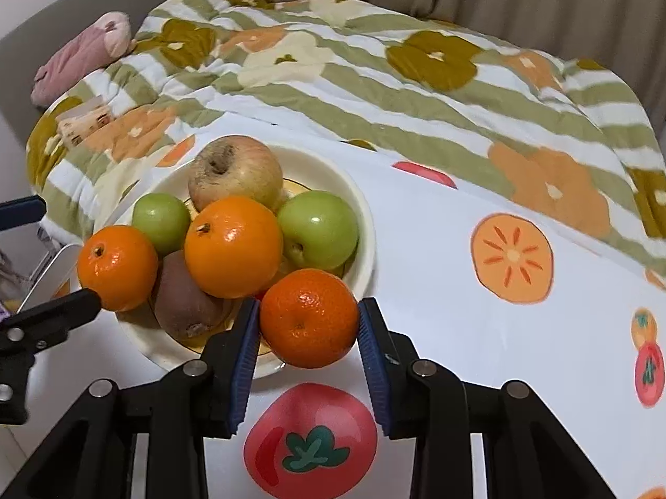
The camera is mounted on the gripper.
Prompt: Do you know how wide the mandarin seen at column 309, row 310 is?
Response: 3.4 centimeters

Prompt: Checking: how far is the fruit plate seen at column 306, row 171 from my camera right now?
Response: 25.9 centimeters

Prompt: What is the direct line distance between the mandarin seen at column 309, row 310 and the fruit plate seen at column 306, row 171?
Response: 17.3 centimeters

